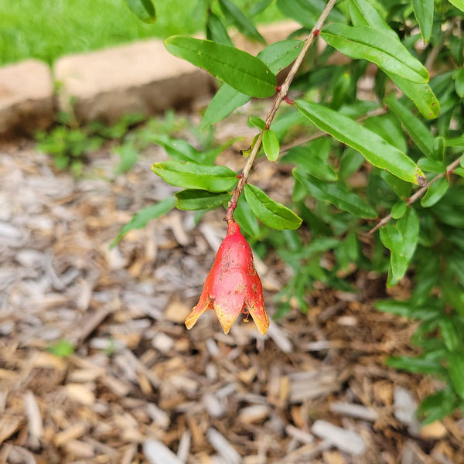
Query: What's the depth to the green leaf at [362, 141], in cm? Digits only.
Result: 28.4
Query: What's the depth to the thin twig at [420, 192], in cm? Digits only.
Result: 32.0
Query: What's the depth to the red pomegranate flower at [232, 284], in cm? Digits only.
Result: 27.0
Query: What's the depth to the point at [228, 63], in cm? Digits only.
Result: 28.2
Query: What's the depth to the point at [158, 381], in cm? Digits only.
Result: 46.5
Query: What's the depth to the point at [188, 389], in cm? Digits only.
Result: 46.2
